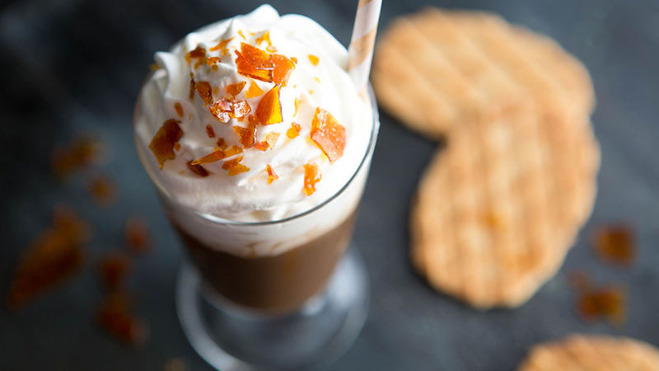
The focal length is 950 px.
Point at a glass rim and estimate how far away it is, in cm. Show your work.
Pixel: (315, 208)
Endpoints: (203, 218), (376, 140)
Apparent size = √((376 − 203)² + (218 − 140)²) = 190 px
Physical size ≈ 5.7 cm
Depth = focal length × physical size / apparent size = 950 × 5.7 / 190 = 28.5 cm
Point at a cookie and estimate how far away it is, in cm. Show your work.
Pixel: (470, 71)
Endpoints: (373, 66), (589, 76)
Apparent size = √((589 − 373)² + (76 − 66)²) = 216 px
Physical size ≈ 9.4 cm
Depth = focal length × physical size / apparent size = 950 × 9.4 / 216 = 41.3 cm
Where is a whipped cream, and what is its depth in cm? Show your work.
Pixel: (284, 152)
Endpoints: (137, 145), (362, 99)
Apparent size = √((362 − 137)² + (145 − 99)²) = 230 px
Physical size ≈ 6.5 cm
Depth = focal length × physical size / apparent size = 950 × 6.5 / 230 = 26.8 cm
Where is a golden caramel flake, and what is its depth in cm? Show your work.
Pixel: (49, 259)
Endpoints: (10, 308), (81, 219)
Apparent size = √((81 − 10)² + (308 − 219)²) = 114 px
Physical size ≈ 4.6 cm
Depth = focal length × physical size / apparent size = 950 × 4.6 / 114 = 38.3 cm
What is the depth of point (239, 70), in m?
0.26
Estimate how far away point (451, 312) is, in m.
0.38
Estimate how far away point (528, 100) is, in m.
0.41
